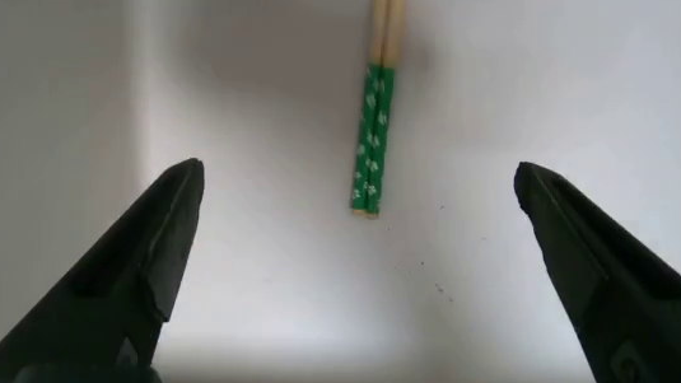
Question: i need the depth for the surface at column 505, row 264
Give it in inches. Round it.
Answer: 9 in.

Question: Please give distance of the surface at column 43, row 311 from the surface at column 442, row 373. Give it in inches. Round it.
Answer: 9 in.

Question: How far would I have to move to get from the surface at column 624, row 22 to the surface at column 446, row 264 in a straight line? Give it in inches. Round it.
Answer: 6 in.

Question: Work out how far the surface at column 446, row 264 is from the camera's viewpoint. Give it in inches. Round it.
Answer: 9 in.

